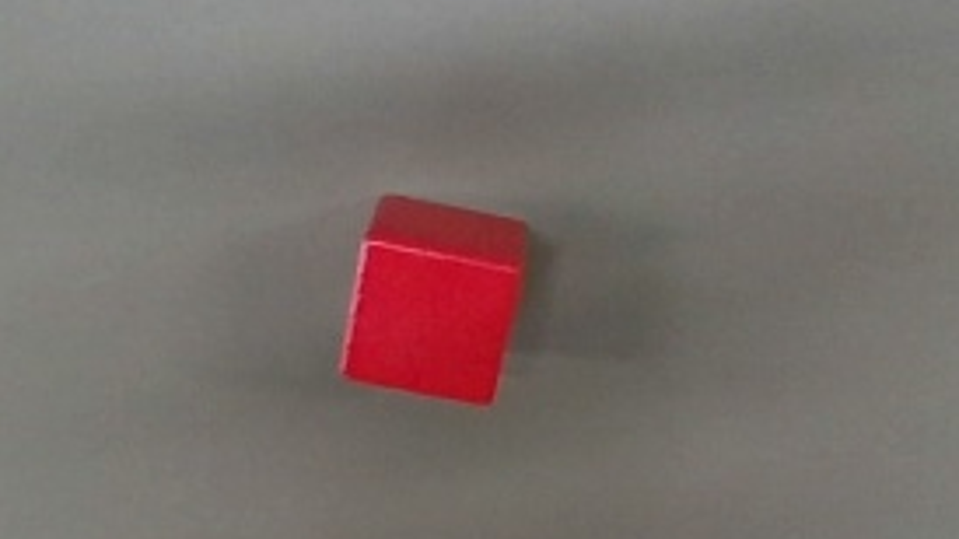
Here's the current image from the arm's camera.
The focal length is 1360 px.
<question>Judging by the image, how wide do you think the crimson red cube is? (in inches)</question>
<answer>2.0</answer>
